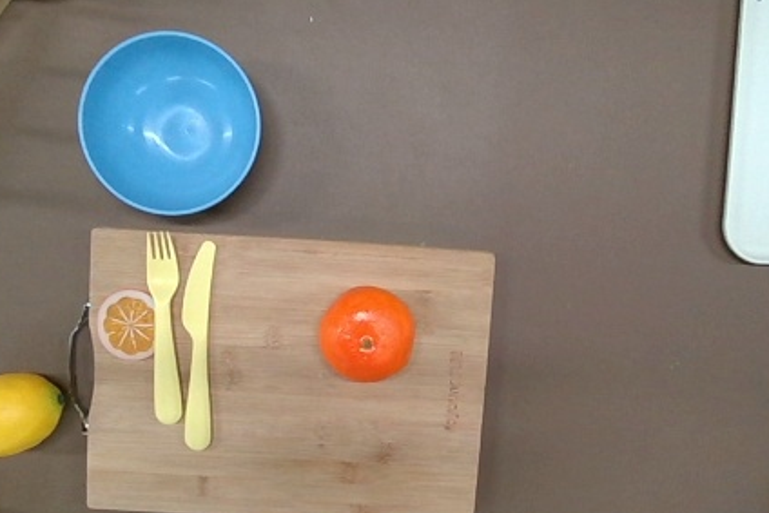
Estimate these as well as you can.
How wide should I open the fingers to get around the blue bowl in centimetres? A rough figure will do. 13 centimeters
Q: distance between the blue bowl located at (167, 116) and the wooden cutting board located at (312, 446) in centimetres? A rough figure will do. 29 centimeters
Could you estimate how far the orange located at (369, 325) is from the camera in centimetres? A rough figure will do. 53 centimeters
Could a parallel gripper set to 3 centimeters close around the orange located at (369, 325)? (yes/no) No
